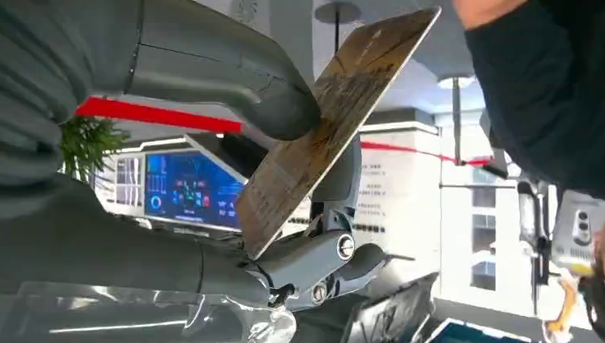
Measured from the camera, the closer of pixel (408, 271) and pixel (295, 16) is pixel (295, 16).
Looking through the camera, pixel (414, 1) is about 6.9 feet away.
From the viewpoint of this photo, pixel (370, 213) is 18.8 feet away.
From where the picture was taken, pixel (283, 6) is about 3.6 feet away.
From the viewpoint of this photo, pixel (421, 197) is 18.1 feet away.
